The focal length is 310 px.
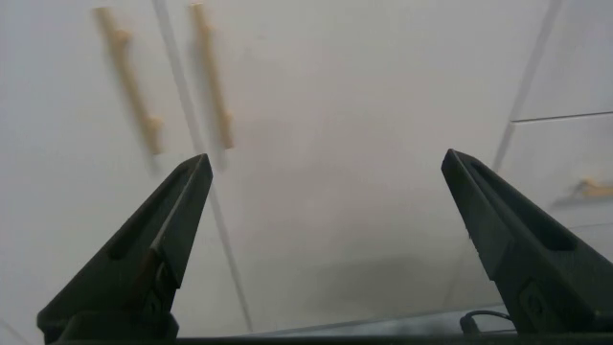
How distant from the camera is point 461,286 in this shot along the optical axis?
2.123ft

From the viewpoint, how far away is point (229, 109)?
1.156 ft

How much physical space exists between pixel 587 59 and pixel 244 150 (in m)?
0.423

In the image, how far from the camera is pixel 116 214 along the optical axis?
42.2cm

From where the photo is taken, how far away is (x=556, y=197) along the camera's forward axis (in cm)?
51.6

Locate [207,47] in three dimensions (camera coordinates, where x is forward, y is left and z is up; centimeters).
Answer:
(30.9, 9.8, 12.8)

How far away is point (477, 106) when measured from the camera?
0.392 metres

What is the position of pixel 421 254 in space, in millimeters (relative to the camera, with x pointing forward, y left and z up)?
(564, -206, -138)

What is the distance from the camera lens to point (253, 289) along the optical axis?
567 mm

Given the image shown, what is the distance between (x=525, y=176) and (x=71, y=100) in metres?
0.602

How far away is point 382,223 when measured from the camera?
0.501 meters

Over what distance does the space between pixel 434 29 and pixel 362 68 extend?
8.2cm

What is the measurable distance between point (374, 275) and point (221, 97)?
423mm

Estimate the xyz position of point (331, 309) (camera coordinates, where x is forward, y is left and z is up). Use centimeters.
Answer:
(64.1, -5.1, -26.8)

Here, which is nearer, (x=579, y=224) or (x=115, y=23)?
(x=115, y=23)

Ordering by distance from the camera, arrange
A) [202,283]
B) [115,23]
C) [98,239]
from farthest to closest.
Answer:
1. [202,283]
2. [98,239]
3. [115,23]

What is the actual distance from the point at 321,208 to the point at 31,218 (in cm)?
38.4

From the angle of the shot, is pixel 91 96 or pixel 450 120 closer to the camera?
pixel 91 96

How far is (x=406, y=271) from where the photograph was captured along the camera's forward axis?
1.936 ft

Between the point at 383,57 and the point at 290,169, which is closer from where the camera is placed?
the point at 383,57

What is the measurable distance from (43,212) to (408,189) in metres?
0.493

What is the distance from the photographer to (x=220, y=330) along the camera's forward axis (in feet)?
2.091

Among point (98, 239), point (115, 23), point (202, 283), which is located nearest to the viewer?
point (115, 23)
